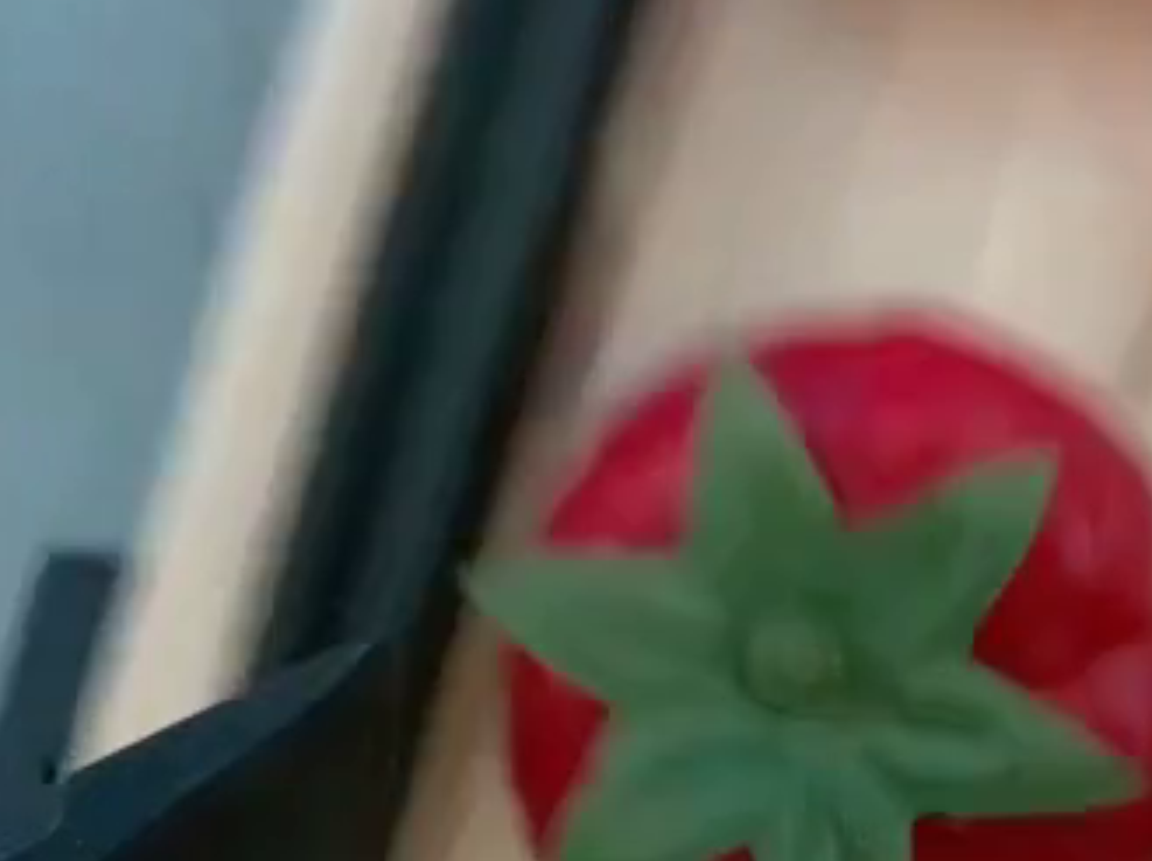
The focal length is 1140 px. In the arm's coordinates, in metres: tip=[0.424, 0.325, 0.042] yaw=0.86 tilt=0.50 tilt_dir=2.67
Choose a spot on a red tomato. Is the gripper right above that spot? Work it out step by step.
Red tomato: at (908, 404)
Spot straight below the gripper: (809, 698)
Error right in the picture ≈ 0.009 m
Error up in the picture ≈ 0.025 m
Picture right, in the arm's axes = (cos(yaw), sin(yaw)) = (cos(0.86), sin(0.86)) = (0.652, 0.758)
Picture up, in the arm's axes = (-sin(yaw), cos(yaw)) = (-0.758, 0.652)
Move = error right × picture right + error up × picture up = 0.009 × (0.652, 0.758) + 0.025 × (-0.758, 0.652) = (-0.013, 0.023) m
Target = tip + move = (0.424, 0.325) + (-0.013, 0.023) = (0.411, 0.348) m
Distance to move = √((-0.013)² + 0.023²) = 0.026 m
Lined up (within 0.02 m)? 0.026 ≥ 0.02, so no
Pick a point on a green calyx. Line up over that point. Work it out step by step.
Green calyx: at (814, 719)
Spot straight below the gripper: (809, 698)
Error right in the picture ≈ 0.001 m
Error up in the picture ≈ 0.000 m
Picture right, in the arm's axes = (cos(yaw), sin(yaw)) = (cos(0.86), sin(0.86)) = (0.652, 0.758)
Picture up, in the arm's axes = (-sin(yaw), cos(yaw)) = (-0.758, 0.652)
Move = error right × picture right + error up × picture up = 0.001 × (0.652, 0.758) + 0.000 × (-0.758, 0.652) = (0.001, 0.001) m
Target = tip + move = (0.424, 0.325) + (0.001, 0.001) = (0.425, 0.326) m
Distance to move = √(0.001² + 0.001²) = 0.001 m
Already lined up (within 0.02 m)? 0.001 < 0.02, so yes
